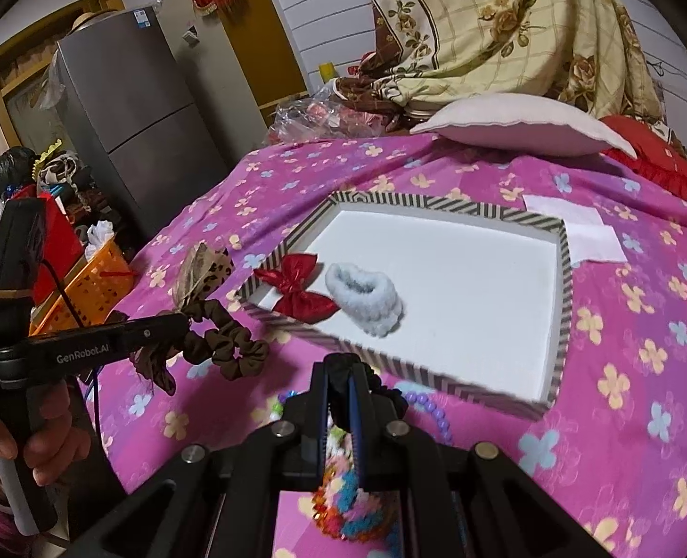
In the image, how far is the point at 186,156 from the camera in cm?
121.1

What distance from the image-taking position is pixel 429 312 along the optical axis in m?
0.271

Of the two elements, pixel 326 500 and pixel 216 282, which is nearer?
pixel 326 500

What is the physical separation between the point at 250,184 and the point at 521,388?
70.8 cm

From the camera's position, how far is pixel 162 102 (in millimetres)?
993

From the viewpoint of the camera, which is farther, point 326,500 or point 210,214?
point 210,214

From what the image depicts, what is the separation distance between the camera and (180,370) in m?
0.304

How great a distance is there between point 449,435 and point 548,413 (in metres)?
0.085

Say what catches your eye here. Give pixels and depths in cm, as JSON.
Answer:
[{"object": "striped tray", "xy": [562, 305], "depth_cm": 20.5}, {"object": "brown scrunchie", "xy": [225, 335], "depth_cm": 20.9}]

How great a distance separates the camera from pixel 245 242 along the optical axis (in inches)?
17.87

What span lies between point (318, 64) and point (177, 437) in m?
1.374

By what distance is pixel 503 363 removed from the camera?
0.210m

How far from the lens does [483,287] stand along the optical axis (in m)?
0.272

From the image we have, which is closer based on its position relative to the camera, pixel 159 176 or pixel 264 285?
pixel 264 285

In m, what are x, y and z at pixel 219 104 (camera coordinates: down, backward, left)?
(-1.086, -1.419, 0.744)

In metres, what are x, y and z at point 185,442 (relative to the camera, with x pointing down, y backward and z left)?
(0.166, -0.230, 0.162)

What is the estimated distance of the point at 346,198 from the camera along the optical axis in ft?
1.418

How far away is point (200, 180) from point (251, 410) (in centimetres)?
142.3
